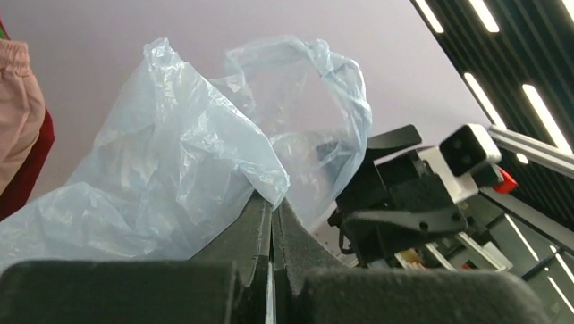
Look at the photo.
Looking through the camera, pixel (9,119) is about 44.0 centimeters away.
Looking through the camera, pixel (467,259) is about 444.4 centimeters away.
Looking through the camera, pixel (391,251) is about 33.2 centimeters away.
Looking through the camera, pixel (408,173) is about 38.3 centimeters away.
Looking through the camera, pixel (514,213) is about 445.9 centimeters away.
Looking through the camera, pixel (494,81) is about 324.7 centimeters away.
